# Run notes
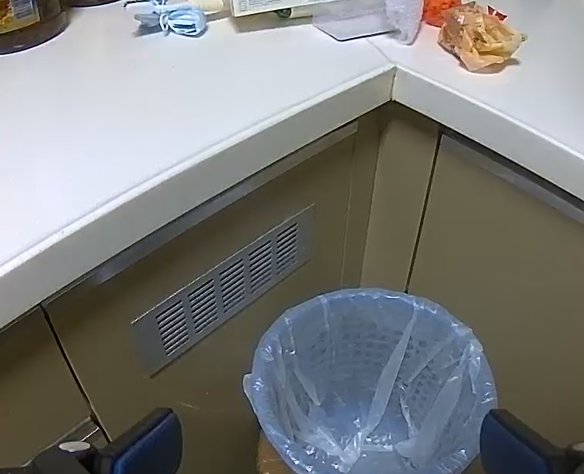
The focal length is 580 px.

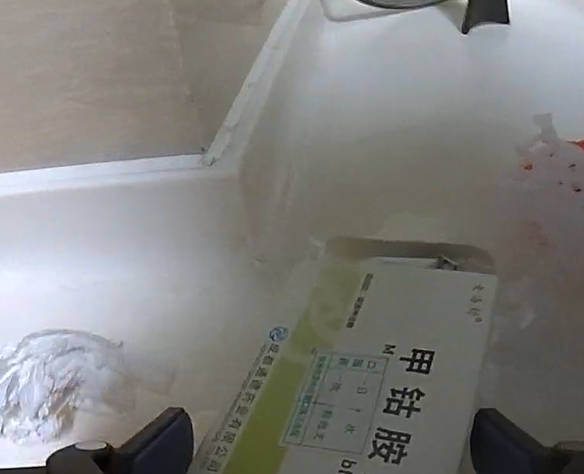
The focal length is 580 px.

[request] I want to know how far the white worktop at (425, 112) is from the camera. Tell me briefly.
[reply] Its depth is about 15.4 inches.
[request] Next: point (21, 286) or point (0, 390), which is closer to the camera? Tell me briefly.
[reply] Point (0, 390) is nearer the lens.
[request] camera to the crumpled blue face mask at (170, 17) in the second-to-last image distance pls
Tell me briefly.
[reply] I'd say 22.7 inches.
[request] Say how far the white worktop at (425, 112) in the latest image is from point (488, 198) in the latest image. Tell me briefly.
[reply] Best guess: 4.3 inches.
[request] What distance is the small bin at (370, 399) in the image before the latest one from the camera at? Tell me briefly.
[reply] It's about 27.6 inches away.
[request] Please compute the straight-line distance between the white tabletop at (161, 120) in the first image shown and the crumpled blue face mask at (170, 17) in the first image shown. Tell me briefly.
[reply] About 7.3 inches, straight-line.
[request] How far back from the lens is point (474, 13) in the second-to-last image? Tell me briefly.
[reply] That's 20.3 inches.
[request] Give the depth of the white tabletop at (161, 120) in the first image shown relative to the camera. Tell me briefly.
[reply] It's about 18.0 inches away.
